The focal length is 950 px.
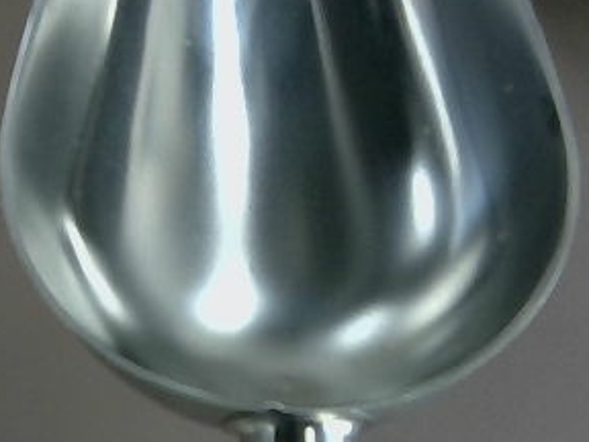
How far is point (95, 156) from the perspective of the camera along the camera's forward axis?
15.5 cm

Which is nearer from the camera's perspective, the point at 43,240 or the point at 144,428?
the point at 43,240

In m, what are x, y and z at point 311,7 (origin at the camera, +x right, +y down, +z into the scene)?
(0.003, -0.037, 0.170)

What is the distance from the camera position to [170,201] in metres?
0.153

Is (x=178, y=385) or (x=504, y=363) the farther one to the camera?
(x=504, y=363)

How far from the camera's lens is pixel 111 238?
0.150 metres

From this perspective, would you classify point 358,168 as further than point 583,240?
No

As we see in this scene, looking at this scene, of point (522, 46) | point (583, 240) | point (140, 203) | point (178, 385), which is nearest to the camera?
point (178, 385)

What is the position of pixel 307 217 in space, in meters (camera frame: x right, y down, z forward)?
(0.002, 0.000, 0.154)

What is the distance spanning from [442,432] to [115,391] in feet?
0.422

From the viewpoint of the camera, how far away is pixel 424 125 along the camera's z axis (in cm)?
16.0

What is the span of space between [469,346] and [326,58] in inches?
2.17

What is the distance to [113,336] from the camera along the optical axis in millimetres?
143

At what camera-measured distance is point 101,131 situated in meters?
0.157

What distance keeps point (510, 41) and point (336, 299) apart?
2.36 inches

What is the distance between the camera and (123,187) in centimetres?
15.3

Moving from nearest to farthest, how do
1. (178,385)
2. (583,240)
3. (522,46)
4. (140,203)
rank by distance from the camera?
1. (178,385)
2. (140,203)
3. (522,46)
4. (583,240)

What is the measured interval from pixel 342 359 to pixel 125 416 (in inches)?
9.32

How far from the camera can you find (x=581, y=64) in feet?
1.363

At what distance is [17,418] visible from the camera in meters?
0.359

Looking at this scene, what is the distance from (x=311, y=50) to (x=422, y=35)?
1.9 cm

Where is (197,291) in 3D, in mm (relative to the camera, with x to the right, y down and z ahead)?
(-15, 11, 148)

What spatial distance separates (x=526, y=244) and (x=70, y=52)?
0.083 metres
